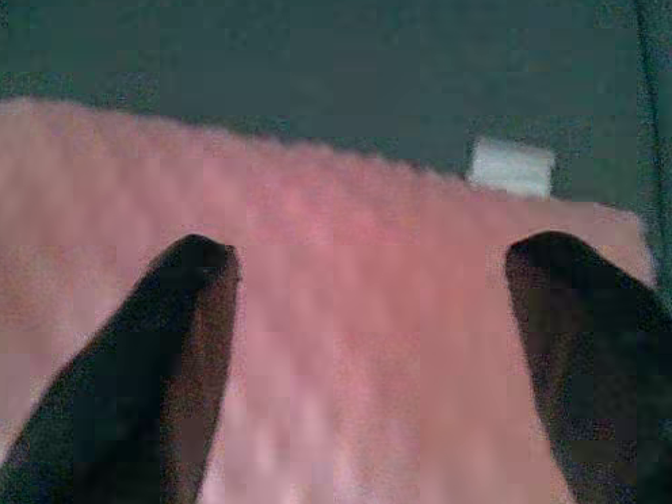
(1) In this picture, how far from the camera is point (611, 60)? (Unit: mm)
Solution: 361 mm
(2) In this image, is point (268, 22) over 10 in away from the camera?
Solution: yep
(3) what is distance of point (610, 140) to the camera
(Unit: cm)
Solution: 32.8 cm
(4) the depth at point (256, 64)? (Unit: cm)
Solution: 35.7 cm
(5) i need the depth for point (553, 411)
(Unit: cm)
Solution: 8.5 cm
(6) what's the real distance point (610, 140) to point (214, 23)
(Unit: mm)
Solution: 277 mm
